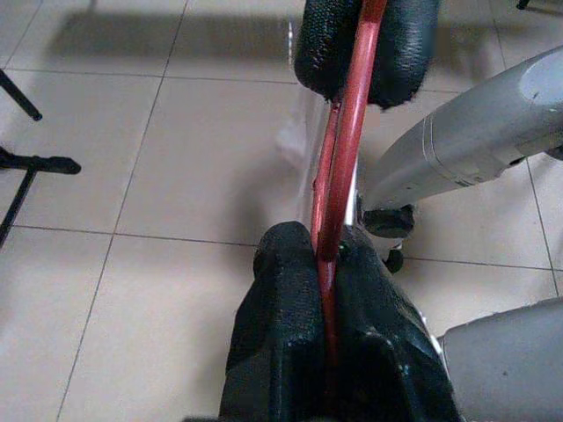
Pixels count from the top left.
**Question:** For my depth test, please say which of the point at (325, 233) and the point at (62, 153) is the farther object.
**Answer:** The point at (62, 153).

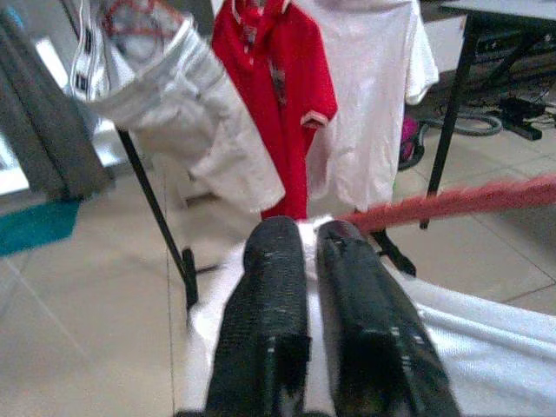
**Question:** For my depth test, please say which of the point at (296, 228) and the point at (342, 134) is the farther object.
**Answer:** The point at (342, 134).

